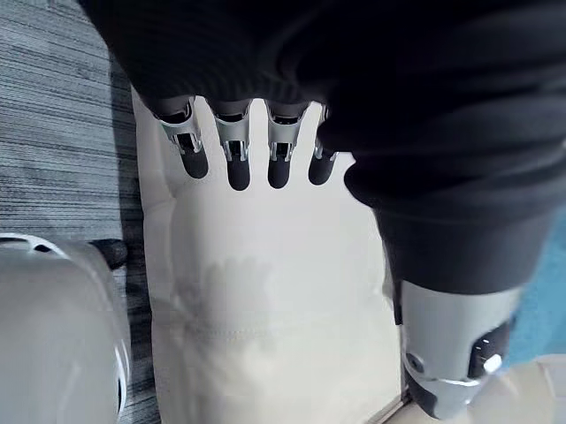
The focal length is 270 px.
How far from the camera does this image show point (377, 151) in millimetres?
66

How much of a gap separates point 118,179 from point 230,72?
23.95 inches

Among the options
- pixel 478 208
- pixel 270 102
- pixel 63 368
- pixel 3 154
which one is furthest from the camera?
pixel 3 154

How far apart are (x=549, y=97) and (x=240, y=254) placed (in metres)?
0.276

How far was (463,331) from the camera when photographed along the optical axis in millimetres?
86

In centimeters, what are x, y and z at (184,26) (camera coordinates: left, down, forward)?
(2.4, -4.4, 6.1)

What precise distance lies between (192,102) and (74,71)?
2.130 feet

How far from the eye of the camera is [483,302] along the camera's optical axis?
74 millimetres

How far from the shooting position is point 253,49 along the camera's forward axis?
0.065 meters

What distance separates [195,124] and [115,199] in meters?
0.539

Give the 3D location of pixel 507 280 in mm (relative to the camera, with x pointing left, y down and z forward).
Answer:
(-56, 15, 69)

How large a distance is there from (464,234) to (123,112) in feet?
2.328

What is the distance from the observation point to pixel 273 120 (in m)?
0.131

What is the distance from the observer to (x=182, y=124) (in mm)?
122

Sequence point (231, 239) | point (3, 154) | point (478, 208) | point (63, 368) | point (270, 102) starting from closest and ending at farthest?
1. point (478, 208)
2. point (270, 102)
3. point (63, 368)
4. point (231, 239)
5. point (3, 154)

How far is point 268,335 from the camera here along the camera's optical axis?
12.07 inches

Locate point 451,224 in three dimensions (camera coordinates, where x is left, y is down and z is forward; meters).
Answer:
(-0.037, 0.001, 0.061)

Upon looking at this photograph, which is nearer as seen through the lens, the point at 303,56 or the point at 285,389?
the point at 303,56

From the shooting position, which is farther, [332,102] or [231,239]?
[231,239]

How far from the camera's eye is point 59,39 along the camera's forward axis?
53.7 centimetres

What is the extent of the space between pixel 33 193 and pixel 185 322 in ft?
1.336

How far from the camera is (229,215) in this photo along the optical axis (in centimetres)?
29.7

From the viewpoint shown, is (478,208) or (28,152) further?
(28,152)
